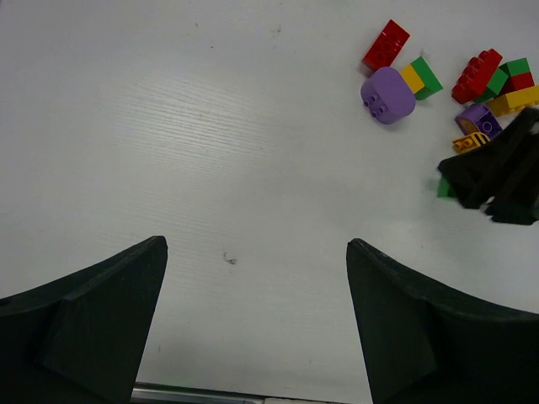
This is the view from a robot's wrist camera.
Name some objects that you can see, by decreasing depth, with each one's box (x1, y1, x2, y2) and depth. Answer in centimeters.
1. purple toy block: [455, 104, 502, 140], 40.7 cm
2. green toy block: [499, 58, 531, 77], 40.6 cm
3. red toy block: [499, 72, 535, 96], 40.6 cm
4. green toy block: [474, 68, 509, 103], 40.0 cm
5. red toy block: [451, 49, 502, 104], 39.6 cm
6. red toy block: [362, 19, 410, 72], 38.5 cm
7. green toy block: [411, 56, 443, 100], 38.1 cm
8. yellow toy block: [400, 65, 425, 94], 37.8 cm
9. purple toy block: [360, 66, 416, 125], 37.0 cm

